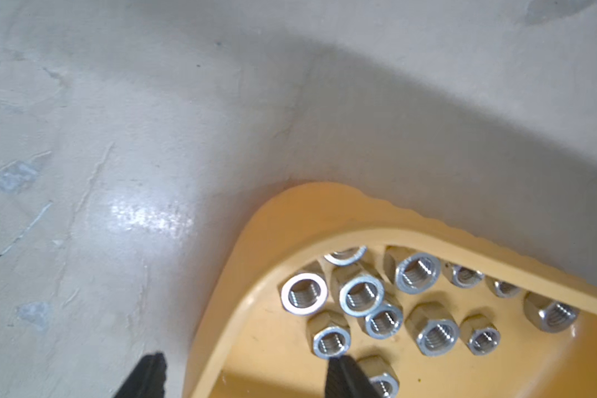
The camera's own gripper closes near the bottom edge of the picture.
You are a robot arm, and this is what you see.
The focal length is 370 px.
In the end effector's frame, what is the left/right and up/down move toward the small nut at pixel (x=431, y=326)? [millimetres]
To line the gripper up with the small nut at pixel (x=431, y=326) in its own frame, it should move 95mm right and 72mm down.
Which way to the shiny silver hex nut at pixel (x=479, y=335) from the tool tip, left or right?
Right.
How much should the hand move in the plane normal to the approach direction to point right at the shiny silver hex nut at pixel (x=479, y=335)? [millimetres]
To line the gripper up with the shiny silver hex nut at pixel (x=479, y=335) in its own frame, it should move 131mm right and 91mm down.
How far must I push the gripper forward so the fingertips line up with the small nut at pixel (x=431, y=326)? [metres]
Still 0.076m.
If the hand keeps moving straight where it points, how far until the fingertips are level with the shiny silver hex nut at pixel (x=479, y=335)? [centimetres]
8.6cm.
